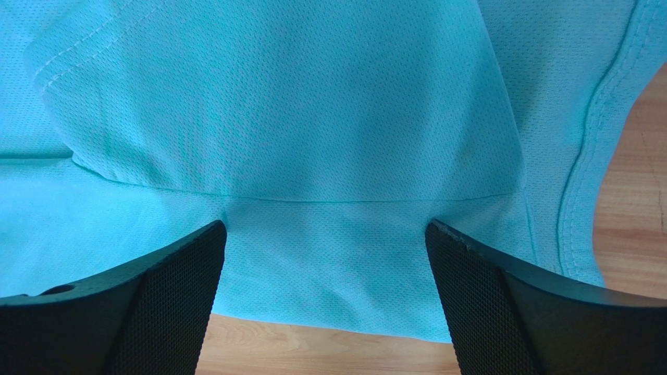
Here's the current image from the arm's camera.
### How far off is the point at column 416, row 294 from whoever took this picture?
16.5 cm

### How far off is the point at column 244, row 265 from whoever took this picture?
16.8 cm

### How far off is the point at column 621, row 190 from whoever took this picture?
13.2 cm

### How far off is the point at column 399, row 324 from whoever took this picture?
17.3 cm

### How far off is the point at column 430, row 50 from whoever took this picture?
11.7 cm

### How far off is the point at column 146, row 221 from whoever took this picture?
16.7 cm

